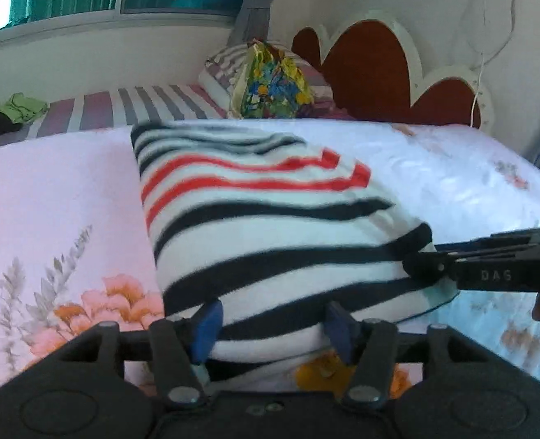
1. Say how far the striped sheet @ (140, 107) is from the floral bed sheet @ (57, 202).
122 cm
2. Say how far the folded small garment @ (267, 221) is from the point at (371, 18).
157 cm
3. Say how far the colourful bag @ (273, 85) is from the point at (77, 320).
129 cm
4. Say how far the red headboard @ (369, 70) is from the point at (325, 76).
32 cm
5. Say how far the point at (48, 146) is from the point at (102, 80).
145 cm
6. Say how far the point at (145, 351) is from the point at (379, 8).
176 cm
